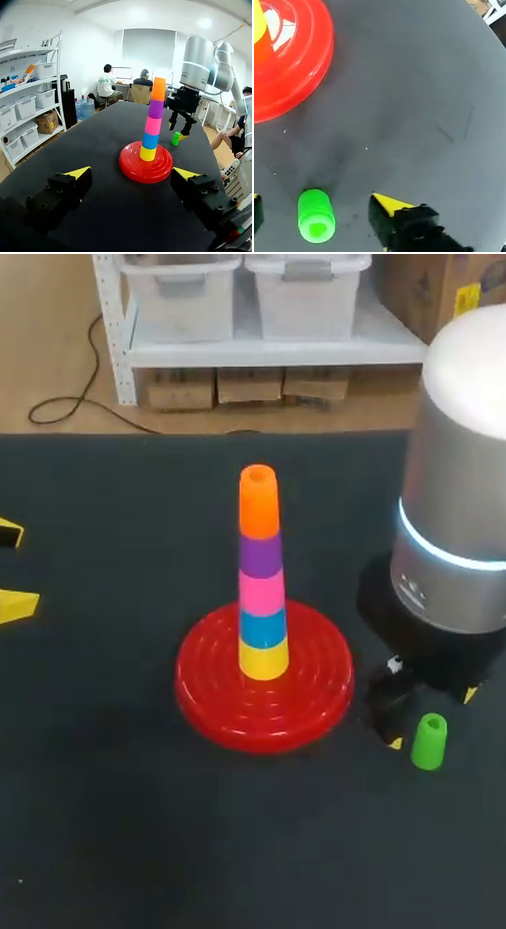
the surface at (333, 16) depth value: 16.5 centimetres
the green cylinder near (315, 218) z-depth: 8.9 centimetres
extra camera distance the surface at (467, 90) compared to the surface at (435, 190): 4.0 centimetres
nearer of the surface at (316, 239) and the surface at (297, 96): the surface at (316, 239)
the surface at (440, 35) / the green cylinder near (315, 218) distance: 26.2 centimetres
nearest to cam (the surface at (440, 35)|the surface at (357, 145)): the surface at (357, 145)
